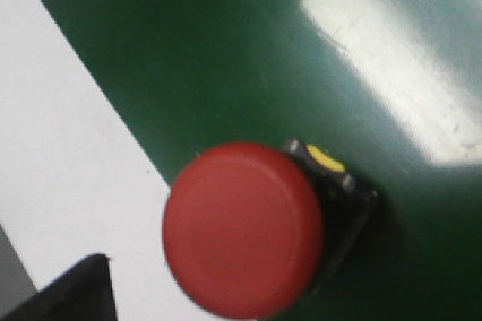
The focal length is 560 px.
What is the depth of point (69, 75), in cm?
31.9
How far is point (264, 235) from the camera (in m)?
0.12
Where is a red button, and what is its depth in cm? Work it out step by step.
Position in the image: (243, 216)
Endpoints: (243, 142), (243, 318)
Size in the image = 318 - 142 = 176 px
Actual size ≈ 3.7 cm
Depth = focal length * actual size / size in the image = 560 * 3.7 / 176 = 11.8 cm
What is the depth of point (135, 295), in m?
0.29
